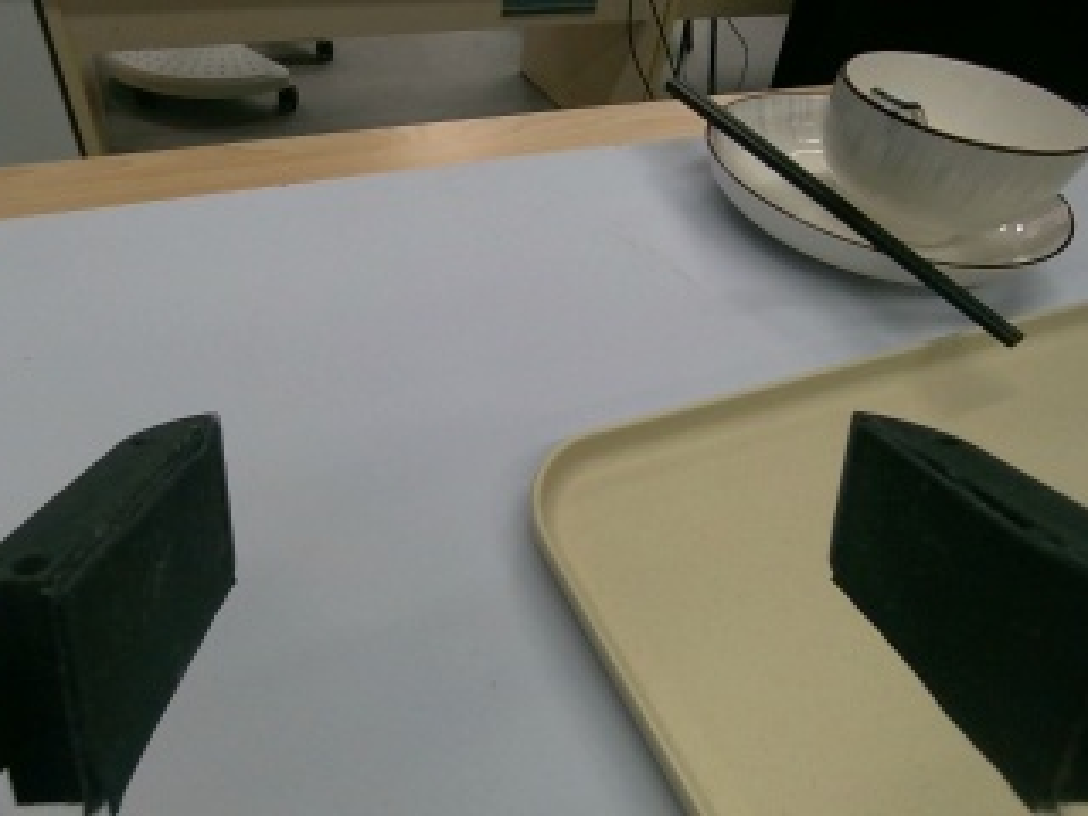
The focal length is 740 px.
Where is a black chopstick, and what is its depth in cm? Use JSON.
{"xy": [719, 117], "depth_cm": 37.2}
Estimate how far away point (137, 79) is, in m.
1.655
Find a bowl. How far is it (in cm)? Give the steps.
Location: (957, 144)
Edges: (832, 107), (1056, 197)
Size in pixels = √((1056 − 832)² + (197 − 107)²) = 241 px
True size ≈ 10.3 cm
Distance from the camera = focal length × true size ÷ size in pixels = 740 × 10.3 ÷ 241 = 31.6 cm
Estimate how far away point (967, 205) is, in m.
0.324
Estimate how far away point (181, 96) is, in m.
1.649
